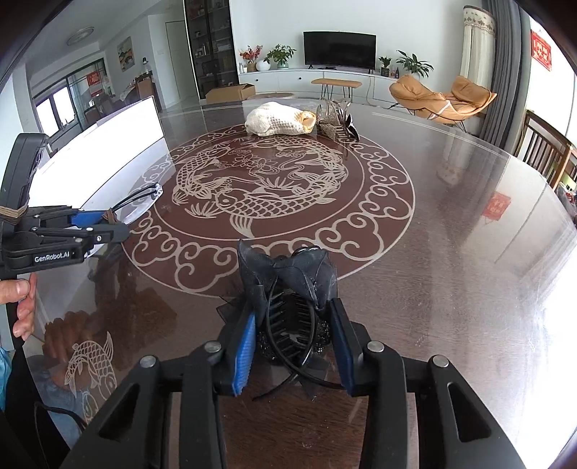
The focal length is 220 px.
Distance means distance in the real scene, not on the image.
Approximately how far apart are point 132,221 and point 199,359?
0.208 meters

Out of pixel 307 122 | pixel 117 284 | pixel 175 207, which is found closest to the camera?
pixel 117 284

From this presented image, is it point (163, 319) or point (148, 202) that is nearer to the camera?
point (163, 319)

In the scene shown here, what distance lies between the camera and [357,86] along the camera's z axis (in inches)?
68.03

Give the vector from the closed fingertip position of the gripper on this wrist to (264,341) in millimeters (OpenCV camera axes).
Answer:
(-15, 11, -24)

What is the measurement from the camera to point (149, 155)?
0.324 m

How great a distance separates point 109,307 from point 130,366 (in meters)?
0.060

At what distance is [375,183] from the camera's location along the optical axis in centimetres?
21.4

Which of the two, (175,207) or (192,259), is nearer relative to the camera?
(192,259)

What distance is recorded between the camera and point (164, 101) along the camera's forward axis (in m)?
3.211

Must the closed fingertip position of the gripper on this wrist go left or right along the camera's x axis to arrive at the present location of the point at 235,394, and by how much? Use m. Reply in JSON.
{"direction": "left", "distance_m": 0.020}

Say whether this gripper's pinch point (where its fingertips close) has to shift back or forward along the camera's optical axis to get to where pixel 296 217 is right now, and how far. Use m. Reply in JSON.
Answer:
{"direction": "forward", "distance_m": 0.055}

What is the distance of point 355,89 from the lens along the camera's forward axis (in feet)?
6.742

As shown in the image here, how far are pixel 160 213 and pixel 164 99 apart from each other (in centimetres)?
483.9

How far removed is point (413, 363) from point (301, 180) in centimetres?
19.3

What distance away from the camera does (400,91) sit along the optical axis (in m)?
1.299

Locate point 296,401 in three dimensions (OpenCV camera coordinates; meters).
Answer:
(0.002, 0.081, 0.097)

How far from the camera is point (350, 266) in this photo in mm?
150

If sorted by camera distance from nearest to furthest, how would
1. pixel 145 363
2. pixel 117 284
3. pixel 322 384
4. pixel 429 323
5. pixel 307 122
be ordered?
pixel 145 363 < pixel 322 384 < pixel 429 323 < pixel 117 284 < pixel 307 122

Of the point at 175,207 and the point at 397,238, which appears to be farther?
the point at 175,207

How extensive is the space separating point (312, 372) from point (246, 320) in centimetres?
4.9

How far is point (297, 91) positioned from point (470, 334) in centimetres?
302.6

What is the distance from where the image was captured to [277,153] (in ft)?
0.864

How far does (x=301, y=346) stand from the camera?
0.103 metres

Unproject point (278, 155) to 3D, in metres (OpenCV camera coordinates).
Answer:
(-0.017, -0.115, 0.260)

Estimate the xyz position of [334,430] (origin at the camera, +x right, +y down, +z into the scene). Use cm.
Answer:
(2.2, 9.4, 8.5)

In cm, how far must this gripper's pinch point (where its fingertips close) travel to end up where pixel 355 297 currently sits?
3.9
